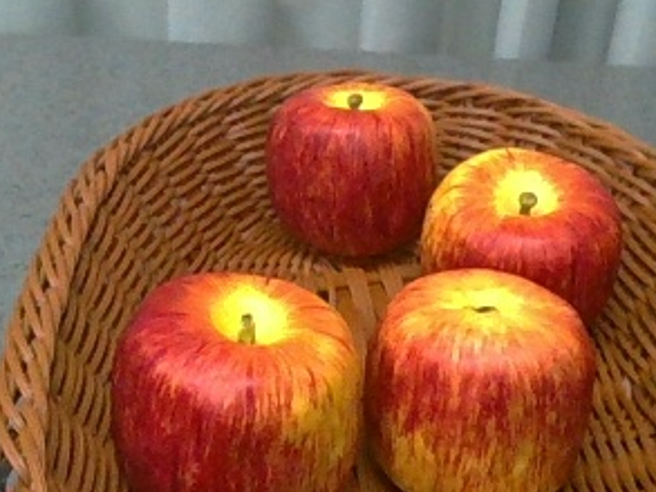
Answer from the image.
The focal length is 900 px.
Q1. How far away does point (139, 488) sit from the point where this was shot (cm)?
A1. Approximately 23.5 centimetres.

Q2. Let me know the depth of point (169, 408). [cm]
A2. Around 22.0 centimetres.

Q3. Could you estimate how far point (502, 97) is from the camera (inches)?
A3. About 16.0 inches from the camera.

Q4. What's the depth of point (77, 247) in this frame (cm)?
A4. Depth: 28.6 centimetres.

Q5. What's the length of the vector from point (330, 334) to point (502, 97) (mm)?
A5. ~209 millimetres

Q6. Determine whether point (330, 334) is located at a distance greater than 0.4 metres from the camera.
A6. No

